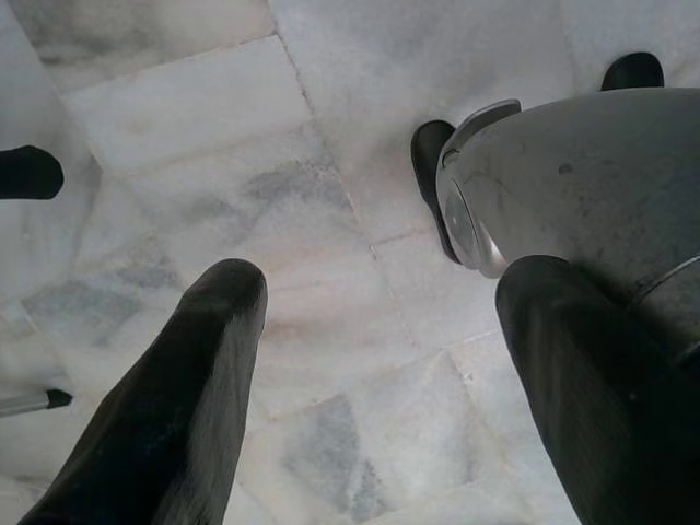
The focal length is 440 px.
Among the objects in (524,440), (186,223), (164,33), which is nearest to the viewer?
(164,33)

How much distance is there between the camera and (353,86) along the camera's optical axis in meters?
0.537

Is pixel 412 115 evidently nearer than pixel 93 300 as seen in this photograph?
Yes

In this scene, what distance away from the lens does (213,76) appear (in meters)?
0.538

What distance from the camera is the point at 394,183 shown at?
572 mm

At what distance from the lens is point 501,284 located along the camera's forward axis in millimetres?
96

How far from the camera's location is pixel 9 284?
64.7 centimetres

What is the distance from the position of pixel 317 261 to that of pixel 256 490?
0.422 meters

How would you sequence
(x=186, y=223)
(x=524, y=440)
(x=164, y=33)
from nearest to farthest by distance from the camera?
1. (x=164, y=33)
2. (x=186, y=223)
3. (x=524, y=440)

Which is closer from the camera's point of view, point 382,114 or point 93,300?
point 382,114

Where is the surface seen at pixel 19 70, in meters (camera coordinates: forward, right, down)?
(0.546, -0.422, -0.249)

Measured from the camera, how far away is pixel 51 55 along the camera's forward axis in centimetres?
53.5

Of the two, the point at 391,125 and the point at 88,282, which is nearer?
the point at 391,125

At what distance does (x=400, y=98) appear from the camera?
0.539 meters

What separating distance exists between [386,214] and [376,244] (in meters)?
0.042

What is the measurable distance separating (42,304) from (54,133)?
257 mm

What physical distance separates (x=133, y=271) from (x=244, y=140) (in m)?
0.248

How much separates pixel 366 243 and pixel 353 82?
20.5 centimetres

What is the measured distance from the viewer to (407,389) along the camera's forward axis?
0.663m

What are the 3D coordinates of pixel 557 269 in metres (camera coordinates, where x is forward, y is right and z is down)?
(0.085, 0.040, 0.000)

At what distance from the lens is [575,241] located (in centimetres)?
10.1

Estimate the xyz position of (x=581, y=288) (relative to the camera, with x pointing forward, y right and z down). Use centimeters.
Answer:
(7.7, 4.0, 0.4)

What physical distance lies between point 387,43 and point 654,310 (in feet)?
1.712
